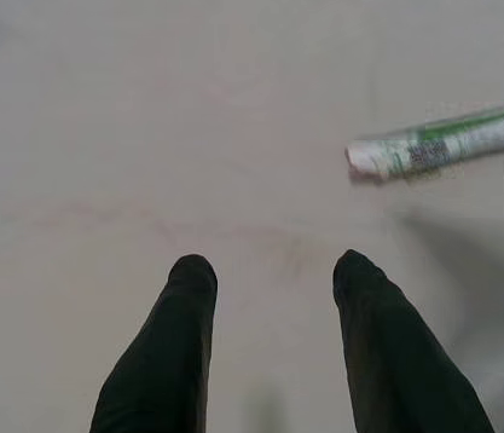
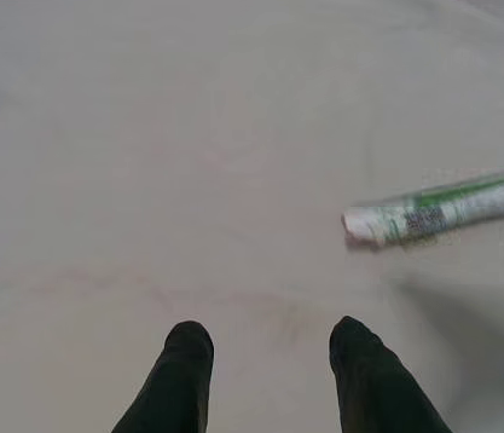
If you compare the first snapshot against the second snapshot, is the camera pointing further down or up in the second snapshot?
up
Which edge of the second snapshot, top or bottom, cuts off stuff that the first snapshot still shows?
bottom
